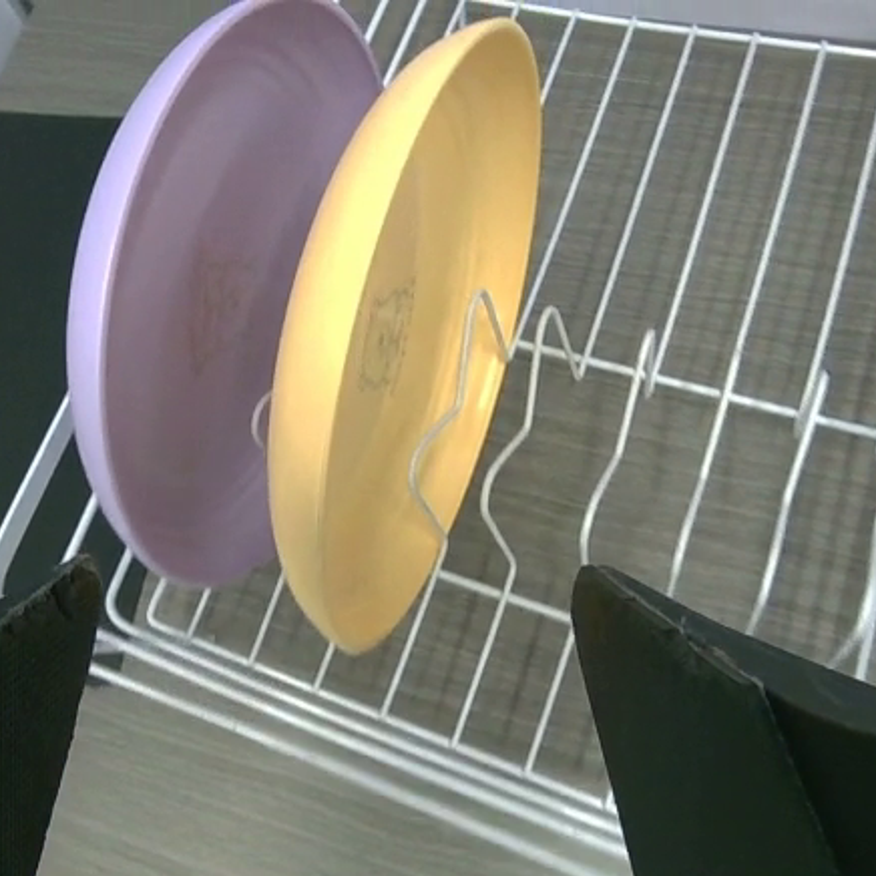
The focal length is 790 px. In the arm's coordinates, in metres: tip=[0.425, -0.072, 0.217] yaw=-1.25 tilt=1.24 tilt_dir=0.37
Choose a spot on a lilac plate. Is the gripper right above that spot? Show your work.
Lilac plate: at (224, 155)
Spot straight below the gripper: (421, 690)
Gap right in the image ≈ -0.045 m
Gap up in the image ≈ 0.144 m
Image right, in the arm's axes = (cos(yaw), sin(yaw)) = (cos(-1.25), sin(-1.25)) = (0.315, -0.949)
Image up, in the arm's axes = (-sin(yaw), cos(yaw)) = (0.949, 0.315)
Move = gap right × image right + gap up × image up = -0.045 × (0.315, -0.949) + 0.144 × (0.949, 0.315) = (0.122, 0.088) m
New position = tip + move = (0.425, -0.072) + (0.122, 0.088) = (0.547, 0.016) m
Length of the move = √(0.122² + 0.088²) = 0.150 m
Lined up (within 0.02 m)? 0.150 ≥ 0.02, so no
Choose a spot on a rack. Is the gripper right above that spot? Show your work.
Rack: at (647, 382)
Spot straight below the gripper: (421, 690)
Gap right in the image ≈ 0.105 m
Gap up in the image ≈ 0.129 m
Image right, in the arm's axes = (cos(yaw), sin(yaw)) = (cos(-1.25), sin(-1.25)) = (0.315, -0.949)
Image up, in the arm's axes = (-sin(yaw), cos(yaw)) = (0.949, 0.315)
Move = gap right × image right + gap up × image up = 0.105 × (0.315, -0.949) + 0.129 × (0.949, 0.315) = (0.155, -0.059) m
New position = tip + move = (0.425, -0.072) + (0.155, -0.059) = (0.580, -0.131) m
Length of the move = √(0.155² + (-0.059)²) = 0.166 m
Lined up (within 0.02 m)? 0.166 ≥ 0.02, so no
